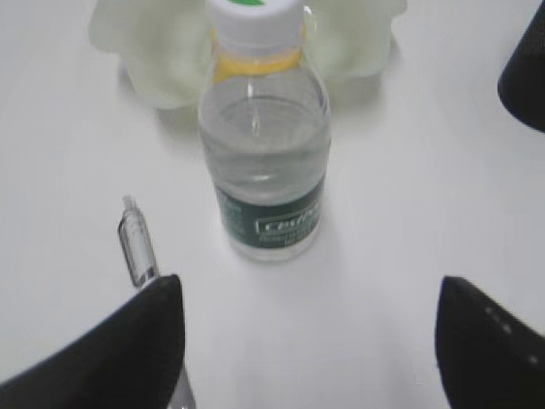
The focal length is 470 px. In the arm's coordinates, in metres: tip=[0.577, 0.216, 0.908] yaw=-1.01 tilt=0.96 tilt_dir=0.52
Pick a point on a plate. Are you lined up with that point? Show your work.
Plate: pixel (376, 25)
Going straight down, the gripper lands at: (287, 408)
Error right in the picture ≈ 0.057 m
Error up in the picture ≈ 0.245 m
Picture right, in the arm's axes = (cos(yaw), sin(yaw)) = (cos(-1.01), sin(-1.01)) = (0.532, -0.847)
Picture up, in the arm's axes = (-sin(yaw), cos(yaw)) = (0.847, 0.532)
Move = error right × picture right + error up × picture up = 0.057 × (0.532, -0.847) + 0.245 × (0.847, 0.532) = (0.238, 0.082) m
Goal = tip + move = (0.577, 0.216) + (0.238, 0.082) = (0.815, 0.298) m
Length of the move = √(0.238² + 0.082²) = 0.252 m
Lined up (within 0.02 m)? 0.252 ≥ 0.02, so no
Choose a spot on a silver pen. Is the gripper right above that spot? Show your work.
Silver pen: pixel (138, 248)
Going straight down, the gripper lands at: (287, 408)
Error right in the picture ≈ -0.087 m
Error up in the picture ≈ 0.082 m
Picture right, in the arm's axes = (cos(yaw), sin(yaw)) = (cos(-1.01), sin(-1.01)) = (0.532, -0.847)
Picture up, in the arm's axes = (-sin(yaw), cos(yaw)) = (0.847, 0.532)
Move = error right × picture right + error up × picture up = -0.087 × (0.532, -0.847) + 0.082 × (0.847, 0.532) = (0.023, 0.117) m
Goal = tip + move = (0.577, 0.216) + (0.023, 0.117) = (0.600, 0.333) m
Length of the move = √(0.023² + 0.117²) = 0.119 m
Lined up (within 0.02 m)? 0.119 ≥ 0.02, so no
